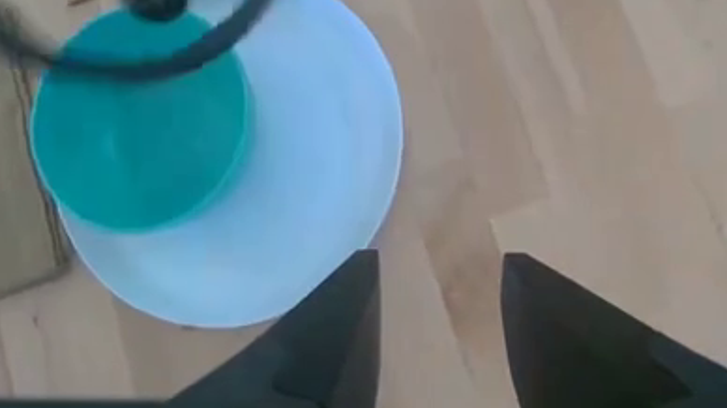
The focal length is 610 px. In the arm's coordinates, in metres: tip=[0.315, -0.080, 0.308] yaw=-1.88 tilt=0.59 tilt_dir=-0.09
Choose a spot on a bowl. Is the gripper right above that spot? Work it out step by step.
Bowl: at (139, 143)
Where the gripper would land: (460, 320)
Offset right in the image ~ -0.232 m
Offset up in the image ~ 0.128 m
Image right, in the arm's axes = (cos(yaw), sin(yaw)) = (cos(-1.88), sin(-1.88)) = (-0.304, -0.953)
Image up, in the arm's axes = (-sin(yaw), cos(yaw)) = (0.953, -0.304)
Move = offset right * image right + offset up * image up = -0.232 * (-0.304, -0.953) + 0.128 * (0.953, -0.304) = (0.193, 0.182) m
New position = tip + move = (0.315, -0.080) + (0.193, 0.182) = (0.508, 0.102) m
Distance to move = sqrt(0.193**2 + 0.182**2) = 0.265 m
Lined up (within 0.02 m)? 0.265 >= 0.02, so no
